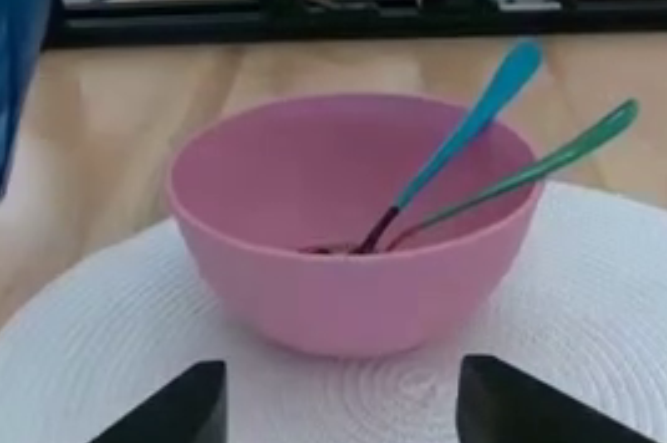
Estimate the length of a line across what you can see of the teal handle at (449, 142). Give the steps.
Actual span ≈ 9.2 cm
Opposite edges: (393, 205), (535, 48)
Span in the image = √((535 − 393)² + (205 − 48)²) = 212 px
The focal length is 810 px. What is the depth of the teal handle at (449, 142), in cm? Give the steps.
Depth = focal length × actual span / span in the image = 810 × 9.2 / 212 = 35.2 cm
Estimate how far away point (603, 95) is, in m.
0.55
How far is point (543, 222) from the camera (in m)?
0.41
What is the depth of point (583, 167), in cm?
46.3
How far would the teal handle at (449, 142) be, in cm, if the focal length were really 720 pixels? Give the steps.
Depth = focal length × actual span / span in the image = 720 × 9.2 / 212 = 31.2 cm
